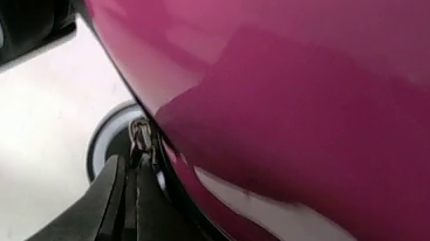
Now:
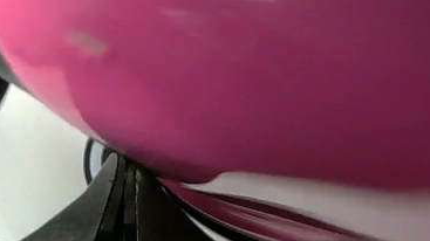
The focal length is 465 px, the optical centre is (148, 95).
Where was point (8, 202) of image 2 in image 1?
out of view
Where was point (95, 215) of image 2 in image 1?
on the gripper
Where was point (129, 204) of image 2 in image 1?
on the gripper
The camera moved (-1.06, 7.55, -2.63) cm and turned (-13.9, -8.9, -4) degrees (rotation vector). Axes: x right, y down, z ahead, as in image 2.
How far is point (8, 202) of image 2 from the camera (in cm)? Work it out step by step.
Match in image 1: out of view, so can't triangulate
Estimated depth ~ 30.2 cm
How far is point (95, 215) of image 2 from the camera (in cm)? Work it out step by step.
Match in image 1: it moves with the camera, so can't triangulate
Estimated depth ~ 8.9 cm
